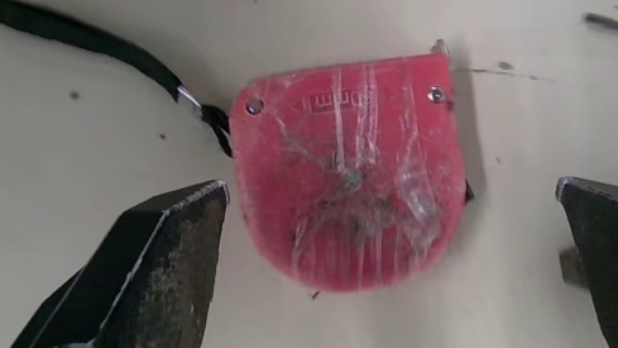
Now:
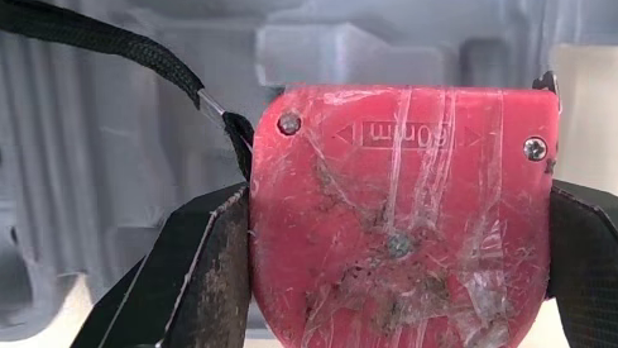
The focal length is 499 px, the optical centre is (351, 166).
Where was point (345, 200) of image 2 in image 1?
moved
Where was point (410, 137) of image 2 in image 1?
moved
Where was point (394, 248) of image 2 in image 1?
moved
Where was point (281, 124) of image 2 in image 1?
moved
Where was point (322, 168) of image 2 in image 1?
moved
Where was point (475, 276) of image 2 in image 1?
moved
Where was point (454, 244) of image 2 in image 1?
moved
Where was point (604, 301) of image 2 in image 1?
on the gripper
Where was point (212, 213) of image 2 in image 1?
on the gripper
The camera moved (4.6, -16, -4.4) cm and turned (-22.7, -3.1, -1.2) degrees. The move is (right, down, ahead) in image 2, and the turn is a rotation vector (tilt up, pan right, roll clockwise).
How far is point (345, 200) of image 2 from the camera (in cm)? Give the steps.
In image 1: it moved, so can't triangulate
Estimated depth: about 8.9 cm
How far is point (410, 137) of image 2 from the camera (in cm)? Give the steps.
In image 1: it moved, so can't triangulate
Estimated depth: about 8.8 cm
